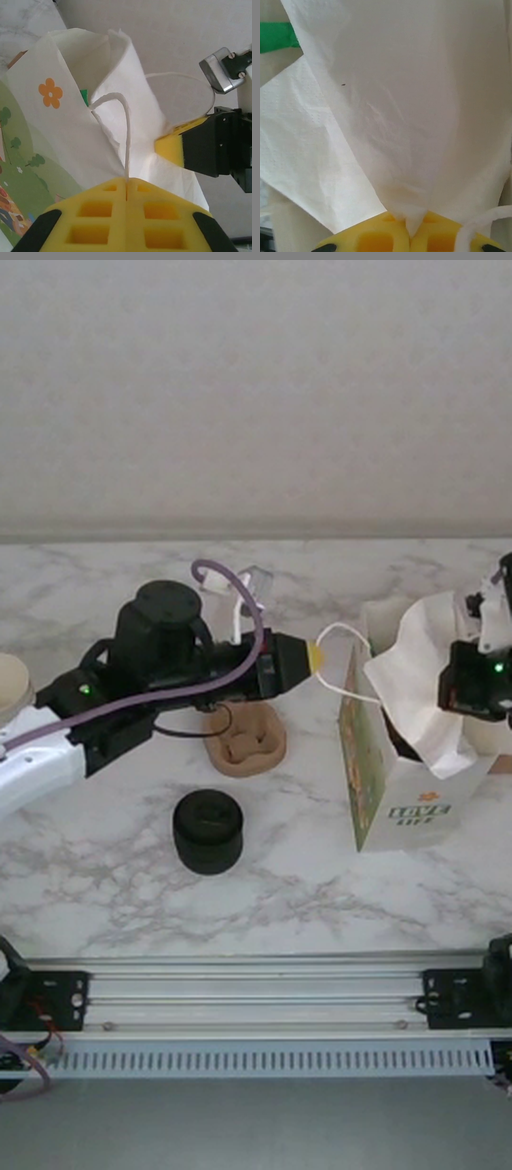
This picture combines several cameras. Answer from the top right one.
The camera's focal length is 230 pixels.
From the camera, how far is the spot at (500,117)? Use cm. 13.4 centimetres.
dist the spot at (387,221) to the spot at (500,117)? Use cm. 9.5 centimetres.
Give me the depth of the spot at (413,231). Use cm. 7.1 centimetres.
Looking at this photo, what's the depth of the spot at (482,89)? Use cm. 13.6 centimetres.
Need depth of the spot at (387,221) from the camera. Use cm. 7.9 centimetres.
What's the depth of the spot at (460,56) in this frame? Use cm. 13.6 centimetres.
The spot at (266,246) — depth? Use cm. 51.5 centimetres.
